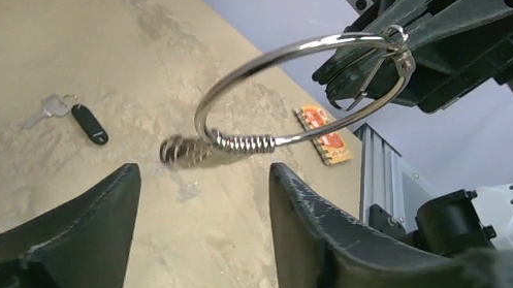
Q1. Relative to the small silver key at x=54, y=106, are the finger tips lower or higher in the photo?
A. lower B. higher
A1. A

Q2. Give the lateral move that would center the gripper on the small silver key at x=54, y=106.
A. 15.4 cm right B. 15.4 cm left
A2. B

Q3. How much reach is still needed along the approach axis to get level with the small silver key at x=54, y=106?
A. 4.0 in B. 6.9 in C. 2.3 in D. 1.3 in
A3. B

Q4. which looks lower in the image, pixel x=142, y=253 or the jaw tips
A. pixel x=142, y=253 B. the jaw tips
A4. A

